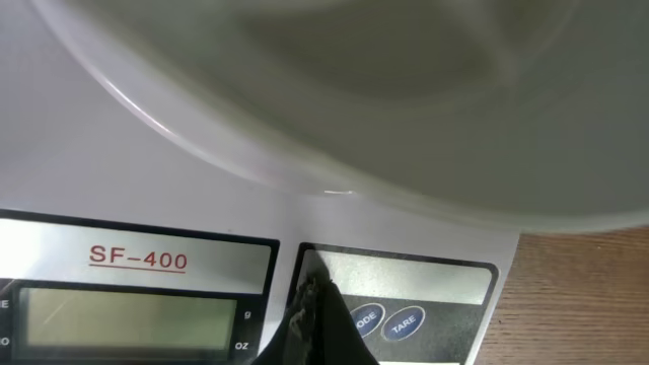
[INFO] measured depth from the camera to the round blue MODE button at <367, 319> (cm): 10.3
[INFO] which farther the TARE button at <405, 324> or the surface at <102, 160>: TARE button at <405, 324>
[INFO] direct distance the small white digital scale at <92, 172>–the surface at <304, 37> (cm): 6.0
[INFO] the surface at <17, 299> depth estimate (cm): 7.9
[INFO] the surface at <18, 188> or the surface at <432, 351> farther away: surface at <432, 351>
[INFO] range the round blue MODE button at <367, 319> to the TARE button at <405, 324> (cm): 1.4
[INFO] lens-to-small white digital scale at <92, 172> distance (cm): 7.6
